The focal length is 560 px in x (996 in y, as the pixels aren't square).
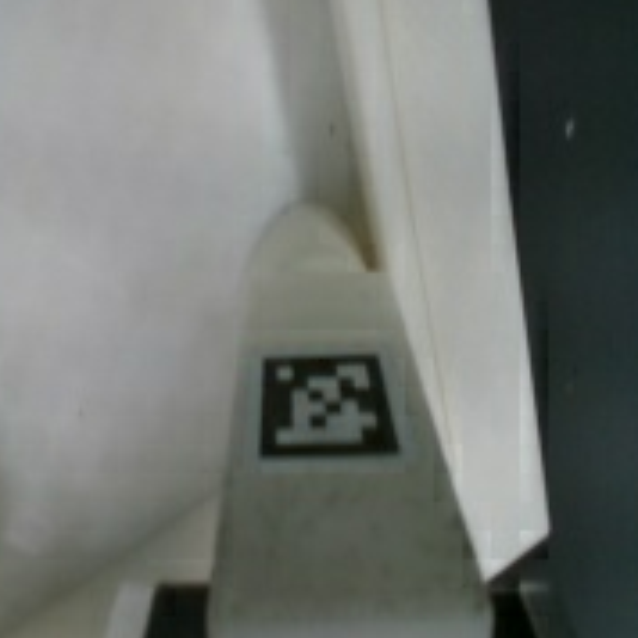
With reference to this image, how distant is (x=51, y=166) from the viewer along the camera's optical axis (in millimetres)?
133

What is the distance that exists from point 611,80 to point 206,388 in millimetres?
114

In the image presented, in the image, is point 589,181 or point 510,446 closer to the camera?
point 510,446

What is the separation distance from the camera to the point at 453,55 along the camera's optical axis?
114mm

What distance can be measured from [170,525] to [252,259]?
4.7 centimetres

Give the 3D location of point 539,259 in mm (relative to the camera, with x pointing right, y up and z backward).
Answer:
(60, 9, -157)

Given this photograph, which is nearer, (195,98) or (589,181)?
(195,98)

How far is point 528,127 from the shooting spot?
150mm

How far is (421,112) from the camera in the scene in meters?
0.116

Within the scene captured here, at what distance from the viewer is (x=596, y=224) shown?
6.21 inches

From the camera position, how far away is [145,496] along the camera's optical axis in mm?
152

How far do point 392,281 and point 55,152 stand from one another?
8.1cm

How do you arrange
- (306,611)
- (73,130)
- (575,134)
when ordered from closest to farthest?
(306,611) → (73,130) → (575,134)

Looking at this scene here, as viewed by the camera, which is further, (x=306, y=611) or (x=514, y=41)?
(x=514, y=41)

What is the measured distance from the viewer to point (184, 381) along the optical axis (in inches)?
5.80

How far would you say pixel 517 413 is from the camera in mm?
133

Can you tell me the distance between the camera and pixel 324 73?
137 millimetres

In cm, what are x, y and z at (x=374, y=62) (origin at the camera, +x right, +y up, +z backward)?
(1.1, 2.8, -11.3)

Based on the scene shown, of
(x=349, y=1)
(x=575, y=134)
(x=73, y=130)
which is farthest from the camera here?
(x=575, y=134)

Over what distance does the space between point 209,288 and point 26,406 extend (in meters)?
0.050

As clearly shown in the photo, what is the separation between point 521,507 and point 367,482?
79 millimetres

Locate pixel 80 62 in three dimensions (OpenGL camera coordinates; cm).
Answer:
(-5.5, 3.3, -12.9)

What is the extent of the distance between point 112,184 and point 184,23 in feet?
0.092
